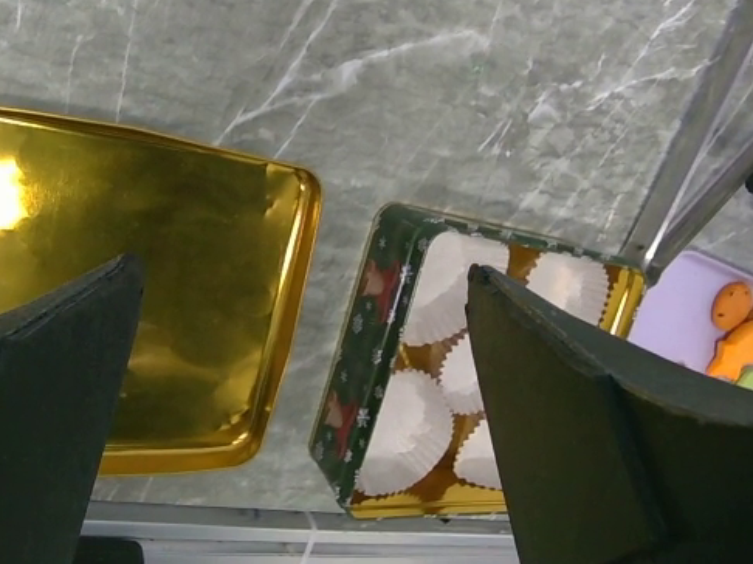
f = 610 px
- How far ahead of the fingertips is the lilac tray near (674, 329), measured along the gripper's pointing direction? Measure in millimetres. Return JSON.
- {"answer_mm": 148}
- What's the lateral misalignment of the lilac tray relative to the jaws? Measure in millimetres. Return JSON. Use signs: + is right.
- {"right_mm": 281}
